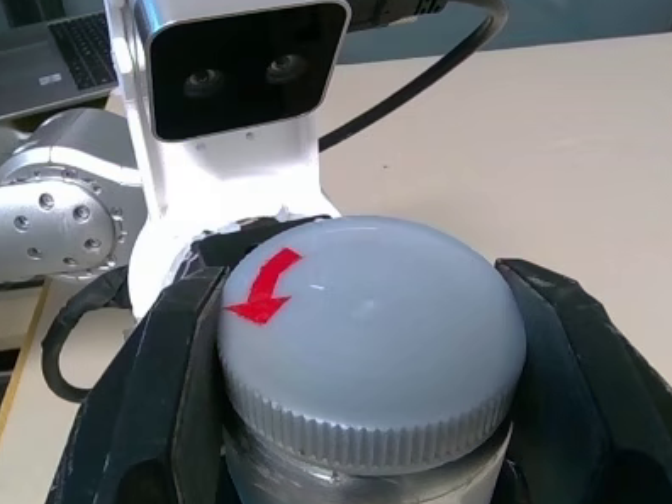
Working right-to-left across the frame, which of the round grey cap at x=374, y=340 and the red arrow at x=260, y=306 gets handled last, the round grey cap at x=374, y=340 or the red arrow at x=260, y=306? The red arrow
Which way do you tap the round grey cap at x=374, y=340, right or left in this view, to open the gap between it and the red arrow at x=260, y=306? Right
